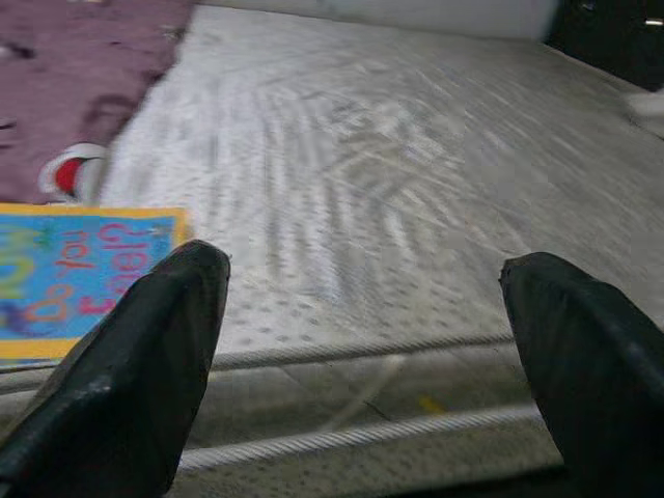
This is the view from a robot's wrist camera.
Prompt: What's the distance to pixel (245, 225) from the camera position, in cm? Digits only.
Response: 44.3

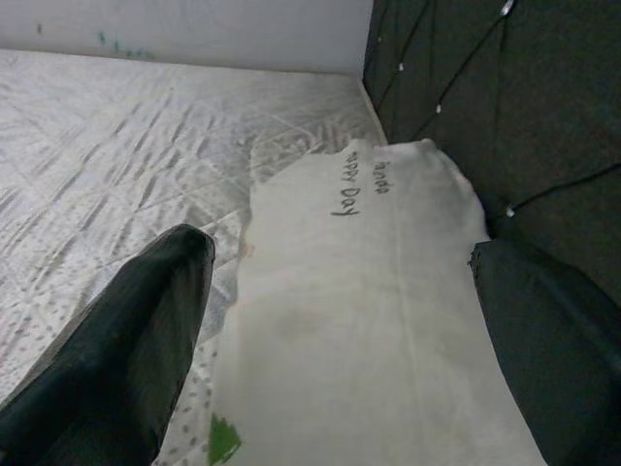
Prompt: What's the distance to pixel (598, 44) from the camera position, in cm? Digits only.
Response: 33.7

